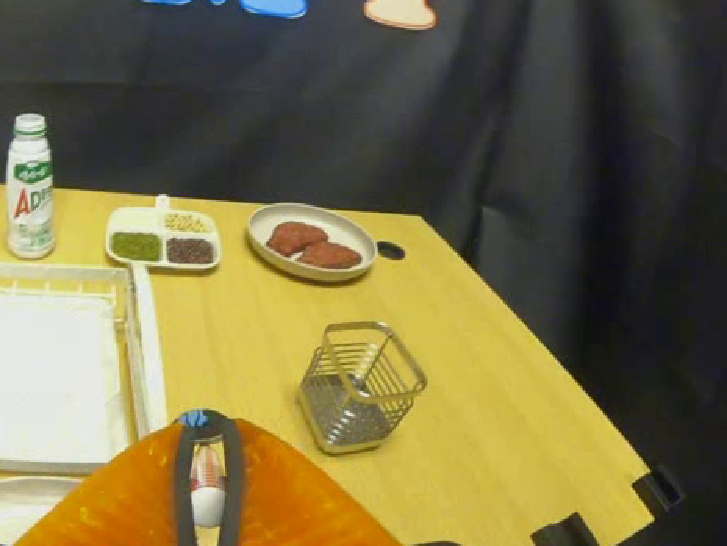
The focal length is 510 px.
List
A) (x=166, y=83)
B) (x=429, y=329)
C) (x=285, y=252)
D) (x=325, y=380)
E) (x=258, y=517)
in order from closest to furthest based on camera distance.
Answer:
1. (x=258, y=517)
2. (x=325, y=380)
3. (x=429, y=329)
4. (x=285, y=252)
5. (x=166, y=83)

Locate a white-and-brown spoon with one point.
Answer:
[207, 487]

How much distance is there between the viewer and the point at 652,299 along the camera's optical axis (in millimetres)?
888

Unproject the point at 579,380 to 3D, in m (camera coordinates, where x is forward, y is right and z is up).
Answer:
(1.061, 0.499, -0.278)

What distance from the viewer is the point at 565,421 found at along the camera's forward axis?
0.517 meters

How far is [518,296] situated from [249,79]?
818 millimetres

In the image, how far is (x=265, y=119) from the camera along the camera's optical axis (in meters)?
0.941

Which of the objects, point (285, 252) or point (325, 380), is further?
point (285, 252)

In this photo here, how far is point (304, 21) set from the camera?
870mm

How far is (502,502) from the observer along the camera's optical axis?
40.7cm

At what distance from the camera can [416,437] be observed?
18.39 inches

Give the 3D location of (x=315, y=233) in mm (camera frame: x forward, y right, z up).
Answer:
(768, -72, 67)

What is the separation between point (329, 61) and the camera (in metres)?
0.940

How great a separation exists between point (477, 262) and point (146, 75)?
90.6cm

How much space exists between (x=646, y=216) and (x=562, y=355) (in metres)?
0.396

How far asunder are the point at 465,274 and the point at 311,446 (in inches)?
17.29

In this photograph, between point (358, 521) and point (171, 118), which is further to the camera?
point (171, 118)

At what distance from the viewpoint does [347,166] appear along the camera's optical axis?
108.1cm
